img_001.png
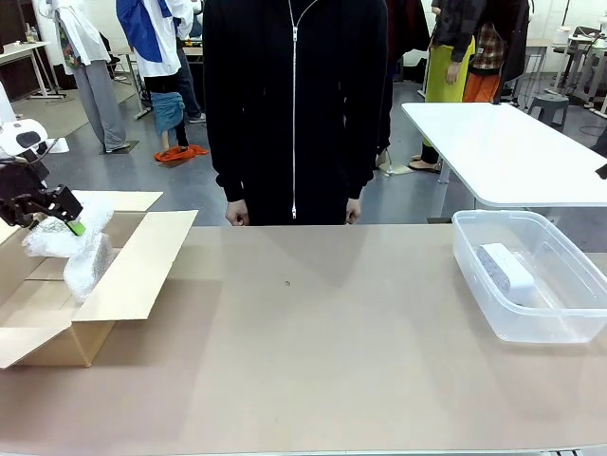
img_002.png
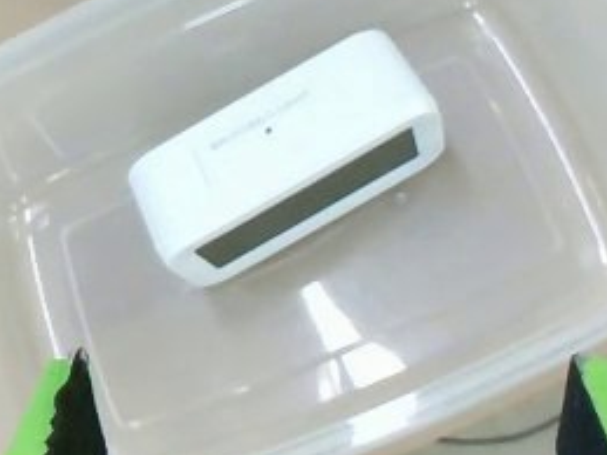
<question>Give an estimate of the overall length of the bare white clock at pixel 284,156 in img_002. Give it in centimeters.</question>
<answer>Roughly 13.1 cm</answer>
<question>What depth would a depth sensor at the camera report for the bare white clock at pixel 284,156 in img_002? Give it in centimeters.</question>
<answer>Roughly 35.2 cm</answer>
